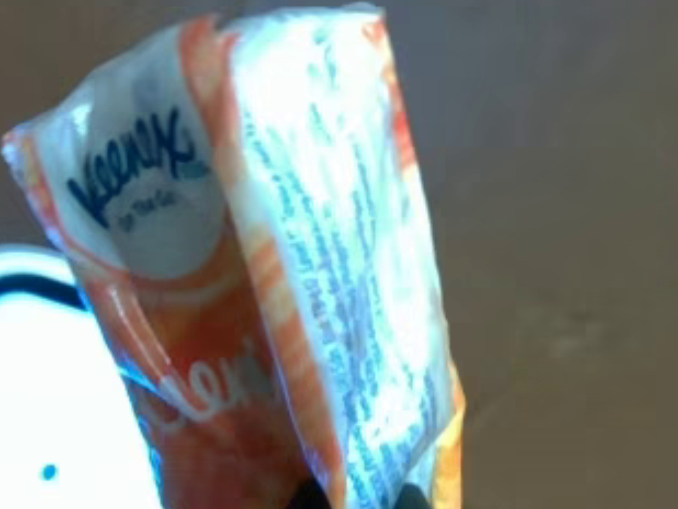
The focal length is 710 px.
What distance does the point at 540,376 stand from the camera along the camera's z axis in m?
0.251

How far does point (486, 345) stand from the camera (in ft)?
0.808

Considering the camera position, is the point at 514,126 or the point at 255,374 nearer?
the point at 255,374

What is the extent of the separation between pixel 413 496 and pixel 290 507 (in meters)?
0.015

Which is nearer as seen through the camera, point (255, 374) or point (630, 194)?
point (255, 374)

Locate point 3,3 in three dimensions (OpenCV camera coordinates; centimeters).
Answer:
(-9.1, -6.8, 19.6)

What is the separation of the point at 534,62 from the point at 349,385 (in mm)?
122

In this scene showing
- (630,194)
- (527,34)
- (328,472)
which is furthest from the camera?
(630,194)

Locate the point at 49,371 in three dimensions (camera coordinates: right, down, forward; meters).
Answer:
(-0.069, 0.028, 0.174)

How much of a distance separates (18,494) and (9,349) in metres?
0.033

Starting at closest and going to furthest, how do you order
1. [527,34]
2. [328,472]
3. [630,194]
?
[328,472] → [527,34] → [630,194]

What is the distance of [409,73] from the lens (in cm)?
18.4

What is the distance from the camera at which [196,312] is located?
0.280 feet

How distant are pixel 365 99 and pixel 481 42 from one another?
103mm

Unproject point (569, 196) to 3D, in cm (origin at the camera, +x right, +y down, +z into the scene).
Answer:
(6.5, -1.6, 19.9)

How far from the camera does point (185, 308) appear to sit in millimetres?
86

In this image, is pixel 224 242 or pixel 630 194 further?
pixel 630 194

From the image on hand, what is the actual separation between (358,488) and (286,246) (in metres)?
0.029

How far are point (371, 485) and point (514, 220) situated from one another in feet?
0.457

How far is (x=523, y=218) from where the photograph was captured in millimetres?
207

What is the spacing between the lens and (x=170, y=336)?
0.290 feet

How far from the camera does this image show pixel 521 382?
25.5 cm

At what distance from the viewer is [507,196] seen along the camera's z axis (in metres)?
0.203
